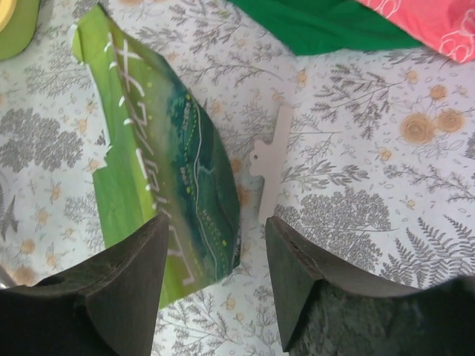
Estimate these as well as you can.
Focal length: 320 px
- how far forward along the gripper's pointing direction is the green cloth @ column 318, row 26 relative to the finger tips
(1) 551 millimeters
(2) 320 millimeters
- 2
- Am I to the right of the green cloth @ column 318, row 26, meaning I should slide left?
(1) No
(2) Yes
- 1
